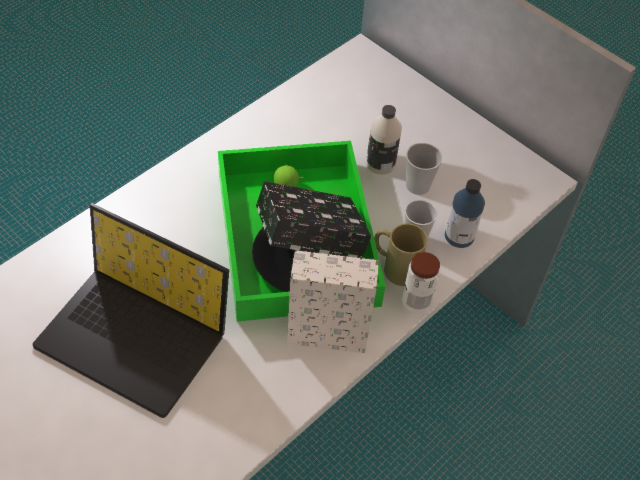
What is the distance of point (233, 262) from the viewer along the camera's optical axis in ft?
6.24

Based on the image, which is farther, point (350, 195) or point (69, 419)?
point (350, 195)

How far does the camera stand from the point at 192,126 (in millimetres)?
3098

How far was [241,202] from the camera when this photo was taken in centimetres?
209.0

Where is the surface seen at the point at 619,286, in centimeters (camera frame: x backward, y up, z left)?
(-279.6, -13.8, -88.8)

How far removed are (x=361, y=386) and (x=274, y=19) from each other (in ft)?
5.00

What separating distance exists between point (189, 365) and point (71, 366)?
0.739ft

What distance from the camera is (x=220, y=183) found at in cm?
208.7

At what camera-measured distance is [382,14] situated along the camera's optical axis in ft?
7.80

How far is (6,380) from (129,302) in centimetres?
27.7

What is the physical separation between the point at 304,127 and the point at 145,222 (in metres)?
0.46

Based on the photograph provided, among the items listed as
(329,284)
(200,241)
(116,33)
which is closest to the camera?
(329,284)

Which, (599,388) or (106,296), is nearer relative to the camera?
(106,296)

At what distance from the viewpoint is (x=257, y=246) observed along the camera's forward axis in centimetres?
199.7

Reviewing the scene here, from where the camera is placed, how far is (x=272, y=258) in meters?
2.00

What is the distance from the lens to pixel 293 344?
1880 mm

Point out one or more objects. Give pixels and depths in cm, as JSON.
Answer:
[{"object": "bottle", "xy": [384, 141], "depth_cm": 207.9}, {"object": "box", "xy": [312, 221], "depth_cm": 186.9}]

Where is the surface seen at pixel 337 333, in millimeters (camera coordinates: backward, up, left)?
(-1829, -181, -34)
